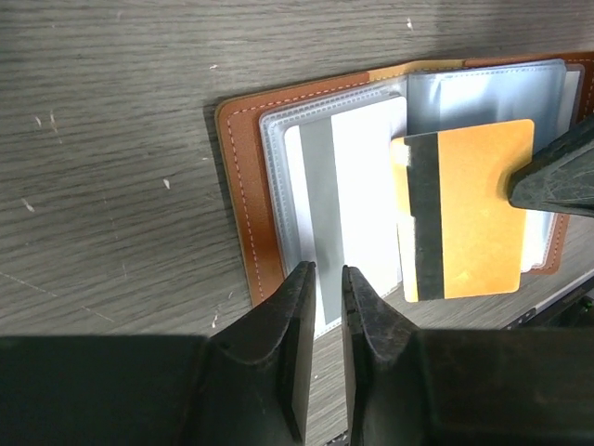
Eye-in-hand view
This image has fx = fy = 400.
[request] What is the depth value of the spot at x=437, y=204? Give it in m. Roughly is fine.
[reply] 0.16 m
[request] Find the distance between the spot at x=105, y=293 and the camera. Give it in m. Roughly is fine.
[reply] 0.13 m
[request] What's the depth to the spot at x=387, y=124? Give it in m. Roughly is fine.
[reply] 0.15 m
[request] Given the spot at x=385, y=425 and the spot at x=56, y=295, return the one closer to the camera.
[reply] the spot at x=385, y=425
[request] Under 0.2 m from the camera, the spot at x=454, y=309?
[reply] no
